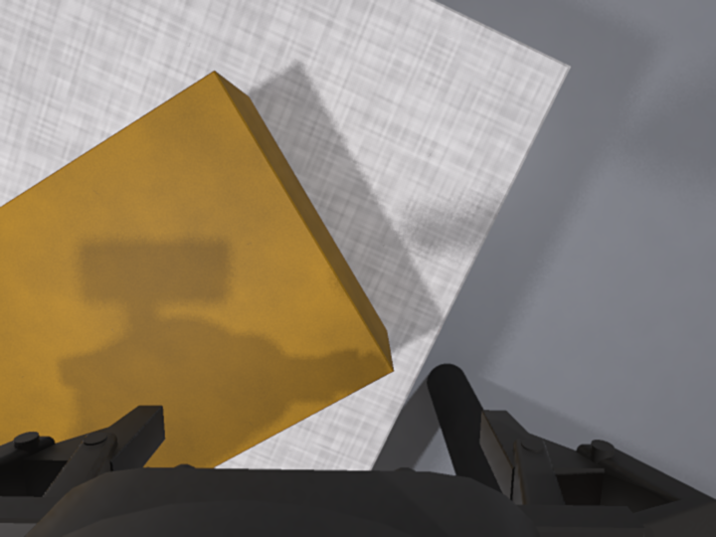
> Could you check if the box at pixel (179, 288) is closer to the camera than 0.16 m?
No.
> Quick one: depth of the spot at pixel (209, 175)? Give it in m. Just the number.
0.214
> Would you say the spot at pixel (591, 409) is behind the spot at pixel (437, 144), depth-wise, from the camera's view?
Yes.
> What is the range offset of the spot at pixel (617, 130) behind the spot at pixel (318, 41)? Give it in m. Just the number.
0.679
